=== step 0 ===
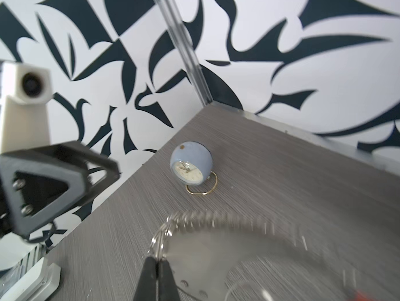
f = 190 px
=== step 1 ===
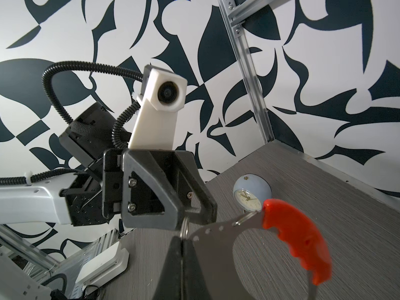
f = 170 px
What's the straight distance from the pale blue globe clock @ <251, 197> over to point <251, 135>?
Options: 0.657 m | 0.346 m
0.346 m

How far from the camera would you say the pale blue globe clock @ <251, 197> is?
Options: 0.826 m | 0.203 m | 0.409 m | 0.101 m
0.409 m

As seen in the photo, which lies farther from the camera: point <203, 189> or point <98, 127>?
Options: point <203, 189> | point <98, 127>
point <98, 127>

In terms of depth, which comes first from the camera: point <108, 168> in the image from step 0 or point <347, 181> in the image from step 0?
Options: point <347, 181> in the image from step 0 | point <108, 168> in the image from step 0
point <108, 168> in the image from step 0

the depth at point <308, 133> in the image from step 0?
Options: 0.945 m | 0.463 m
0.463 m

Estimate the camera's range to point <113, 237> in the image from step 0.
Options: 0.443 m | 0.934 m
0.443 m

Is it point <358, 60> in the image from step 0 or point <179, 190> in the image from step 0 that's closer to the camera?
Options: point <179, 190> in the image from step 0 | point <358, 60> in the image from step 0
point <358, 60> in the image from step 0

